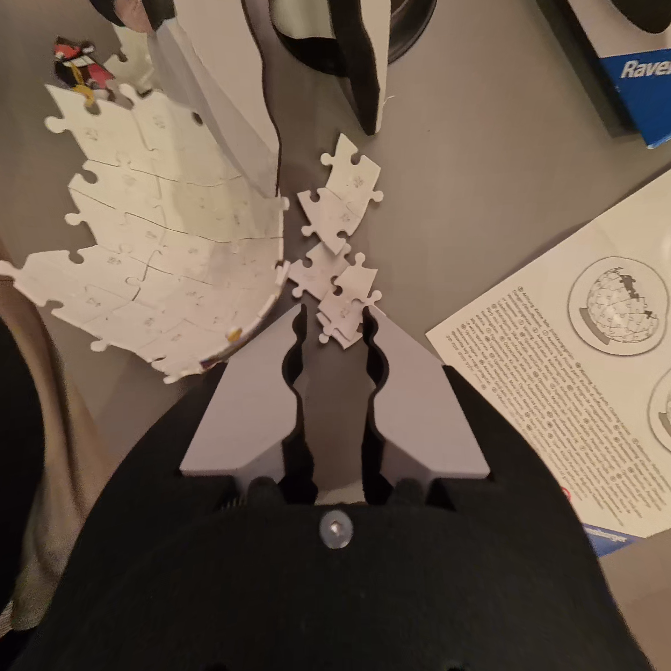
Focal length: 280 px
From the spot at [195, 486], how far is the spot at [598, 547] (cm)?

Looks like 20.7 cm.

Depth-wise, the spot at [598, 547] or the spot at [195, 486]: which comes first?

The spot at [195, 486], it seems.

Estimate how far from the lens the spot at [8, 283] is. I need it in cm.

Looks like 19.9 cm.

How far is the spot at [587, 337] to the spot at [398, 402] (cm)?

Best guess: 13.1 cm.

